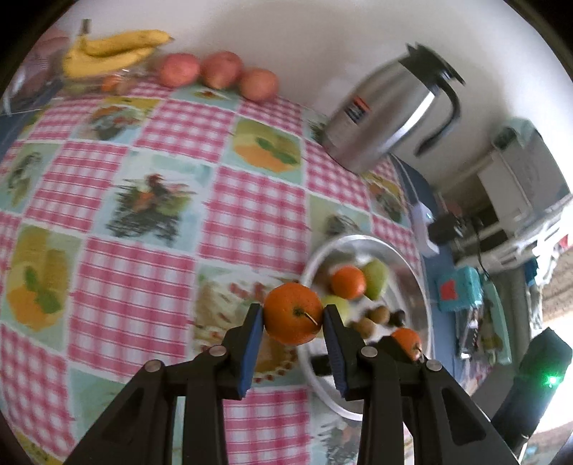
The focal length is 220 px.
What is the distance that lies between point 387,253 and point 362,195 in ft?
0.391

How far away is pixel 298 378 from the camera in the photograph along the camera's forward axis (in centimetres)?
19.9

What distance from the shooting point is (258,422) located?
0.163 m

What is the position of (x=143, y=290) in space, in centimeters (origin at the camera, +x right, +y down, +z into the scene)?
(-13.4, 3.5, 16.5)

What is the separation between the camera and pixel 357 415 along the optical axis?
17.4 centimetres

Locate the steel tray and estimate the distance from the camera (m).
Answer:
(417, 283), 0.296 m

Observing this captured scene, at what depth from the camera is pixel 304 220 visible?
0.277 metres

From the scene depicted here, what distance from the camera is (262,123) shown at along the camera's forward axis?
317mm

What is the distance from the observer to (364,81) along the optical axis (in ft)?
0.885

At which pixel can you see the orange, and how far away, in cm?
[294,313], 11.5 cm

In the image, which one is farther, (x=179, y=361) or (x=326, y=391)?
(x=326, y=391)

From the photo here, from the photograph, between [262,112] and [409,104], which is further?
[262,112]

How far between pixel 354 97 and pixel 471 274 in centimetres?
38.4

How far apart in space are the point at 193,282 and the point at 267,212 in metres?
0.118

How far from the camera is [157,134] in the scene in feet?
0.726

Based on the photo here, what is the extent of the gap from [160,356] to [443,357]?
46.6 centimetres

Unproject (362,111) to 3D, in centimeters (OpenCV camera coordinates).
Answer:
(11.3, -21.9, 27.8)

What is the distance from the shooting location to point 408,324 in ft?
0.956
